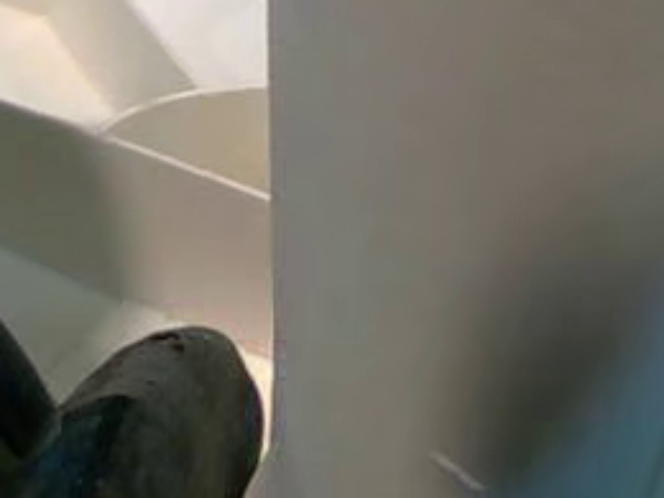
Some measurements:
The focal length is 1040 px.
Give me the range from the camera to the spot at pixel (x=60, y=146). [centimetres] ~16.5 centimetres.
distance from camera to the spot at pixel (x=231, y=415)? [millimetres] ~88 millimetres.
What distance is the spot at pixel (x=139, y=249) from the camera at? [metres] ~0.170 metres.
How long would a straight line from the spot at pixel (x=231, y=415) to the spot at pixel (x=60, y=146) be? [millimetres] ~89 millimetres.
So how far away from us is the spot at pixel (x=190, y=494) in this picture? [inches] ~2.9 inches.
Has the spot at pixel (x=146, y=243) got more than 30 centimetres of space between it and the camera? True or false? False.
